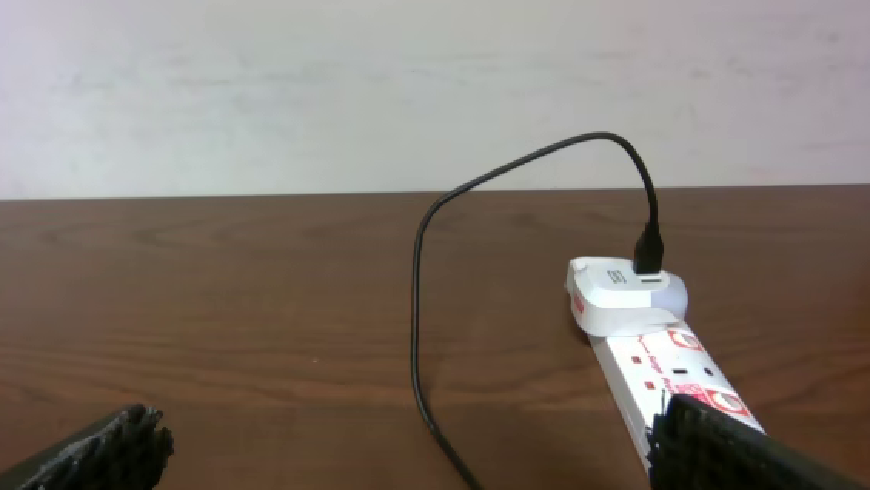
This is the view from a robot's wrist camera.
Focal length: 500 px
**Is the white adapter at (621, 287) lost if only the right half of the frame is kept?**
no

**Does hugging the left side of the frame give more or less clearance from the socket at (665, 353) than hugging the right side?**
more

